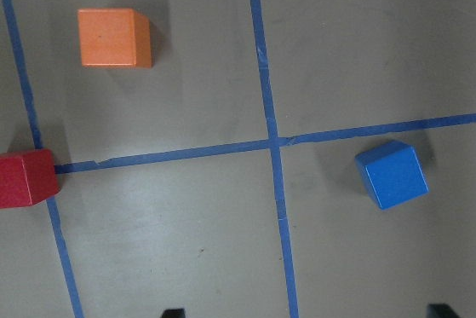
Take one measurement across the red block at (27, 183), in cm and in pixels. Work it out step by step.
True size ≈ 5.0 cm
Endpoints: (24, 152), (30, 204)
Apparent size = √((30 − 24)² + (204 − 152)²) = 52 px
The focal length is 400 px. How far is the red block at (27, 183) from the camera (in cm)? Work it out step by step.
Depth = focal length × true size ÷ apparent size = 400 × 5.0 ÷ 52 = 38.5 cm
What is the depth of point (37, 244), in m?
0.44
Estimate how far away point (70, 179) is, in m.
0.42
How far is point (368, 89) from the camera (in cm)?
41.0
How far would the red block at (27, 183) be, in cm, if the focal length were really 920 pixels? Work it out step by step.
Depth = focal length × true size ÷ apparent size = 920 × 5.0 ÷ 52 = 88.5 cm
